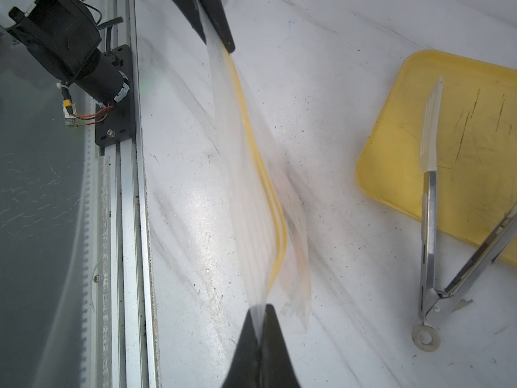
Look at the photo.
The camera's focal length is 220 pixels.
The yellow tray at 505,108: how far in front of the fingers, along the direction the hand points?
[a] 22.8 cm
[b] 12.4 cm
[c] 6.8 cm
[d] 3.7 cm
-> a
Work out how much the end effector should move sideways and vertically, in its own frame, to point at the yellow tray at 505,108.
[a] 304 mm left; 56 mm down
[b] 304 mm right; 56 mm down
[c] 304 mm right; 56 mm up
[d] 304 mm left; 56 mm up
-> c
